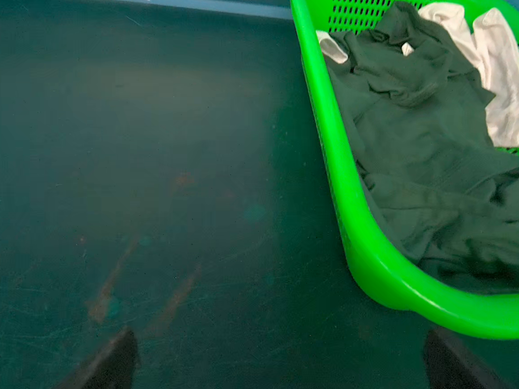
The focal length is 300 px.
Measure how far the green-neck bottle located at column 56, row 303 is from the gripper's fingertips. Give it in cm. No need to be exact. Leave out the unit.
Green-neck bottle not visible.
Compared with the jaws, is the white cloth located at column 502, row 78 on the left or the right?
right
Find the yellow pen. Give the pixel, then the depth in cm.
Yellow pen not found.
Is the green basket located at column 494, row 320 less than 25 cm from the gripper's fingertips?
Yes.
